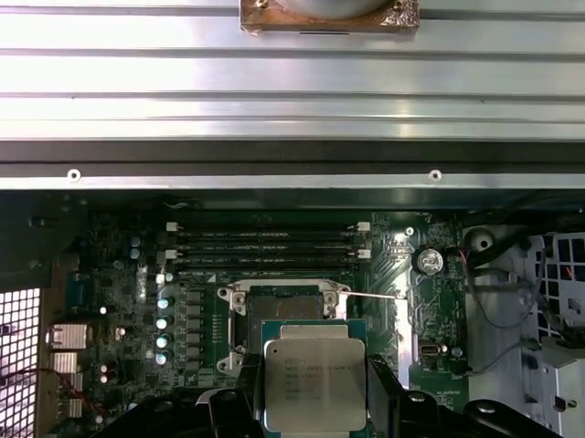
What's the distance to the spot at (243, 34) from the camera position in cm? Its depth is about 32.0 centimeters.
Q: distance between the spot at (367, 265) and the spot at (475, 155) in cm? They're about 15.8 centimeters apart.
How far does the spot at (367, 265) lie from the point of view of this shot in cm? The camera is 28.4 centimeters from the spot at (367, 265).
Need the farther of the spot at (448, 363) and the spot at (475, 155) from the camera. My answer is the spot at (448, 363).
What depth would a depth sensor at the camera report for the spot at (196, 281) in cm? Its depth is about 28.0 centimeters.
